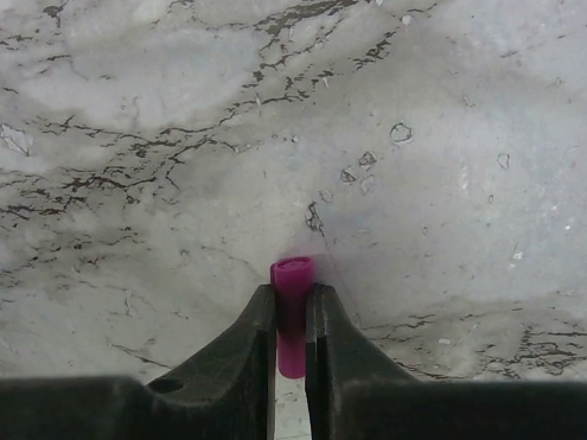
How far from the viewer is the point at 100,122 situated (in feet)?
0.475

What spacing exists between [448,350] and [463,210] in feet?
0.159

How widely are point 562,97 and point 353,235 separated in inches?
2.61

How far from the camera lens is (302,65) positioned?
12.6cm

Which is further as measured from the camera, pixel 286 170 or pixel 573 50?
pixel 286 170

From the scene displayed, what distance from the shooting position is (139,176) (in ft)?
0.488

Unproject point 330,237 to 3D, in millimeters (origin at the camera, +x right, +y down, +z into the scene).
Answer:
(11, 5, 142)

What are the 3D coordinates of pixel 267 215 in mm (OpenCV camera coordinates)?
(-8, -1, 144)

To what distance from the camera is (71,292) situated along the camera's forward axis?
0.173m

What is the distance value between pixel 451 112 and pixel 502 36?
21 mm

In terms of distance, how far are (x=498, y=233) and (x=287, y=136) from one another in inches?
2.61

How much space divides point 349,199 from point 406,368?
0.062 m

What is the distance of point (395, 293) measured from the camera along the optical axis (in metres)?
0.144

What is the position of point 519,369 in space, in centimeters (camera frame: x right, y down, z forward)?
(7.3, 4.8, 14.5)

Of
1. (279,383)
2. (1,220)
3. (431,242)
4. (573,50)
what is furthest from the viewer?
(1,220)

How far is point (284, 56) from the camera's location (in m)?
0.126

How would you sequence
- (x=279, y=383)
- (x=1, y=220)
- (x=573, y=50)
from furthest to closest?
1. (x=1, y=220)
2. (x=573, y=50)
3. (x=279, y=383)

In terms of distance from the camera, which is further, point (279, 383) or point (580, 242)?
point (580, 242)

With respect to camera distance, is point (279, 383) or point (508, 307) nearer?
point (279, 383)

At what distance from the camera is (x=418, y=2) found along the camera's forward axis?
4.49 inches

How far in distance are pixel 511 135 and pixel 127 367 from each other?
157mm

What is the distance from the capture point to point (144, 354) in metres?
0.177

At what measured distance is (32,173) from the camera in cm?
15.7
